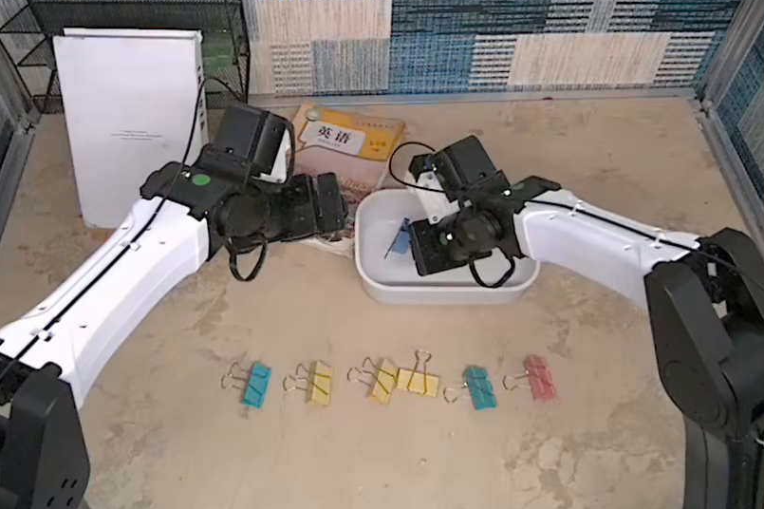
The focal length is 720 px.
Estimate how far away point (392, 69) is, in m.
1.233
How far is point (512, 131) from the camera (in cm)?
118.8
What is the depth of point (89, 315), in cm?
49.4
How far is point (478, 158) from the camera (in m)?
0.800
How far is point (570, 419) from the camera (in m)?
0.889
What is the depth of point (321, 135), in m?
1.163
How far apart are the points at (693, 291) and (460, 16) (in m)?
0.716
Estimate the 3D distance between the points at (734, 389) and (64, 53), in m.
0.783
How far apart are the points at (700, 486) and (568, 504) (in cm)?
24.1
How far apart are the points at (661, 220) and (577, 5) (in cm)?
35.9
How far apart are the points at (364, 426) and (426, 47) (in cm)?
61.2
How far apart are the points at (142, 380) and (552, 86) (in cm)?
82.2
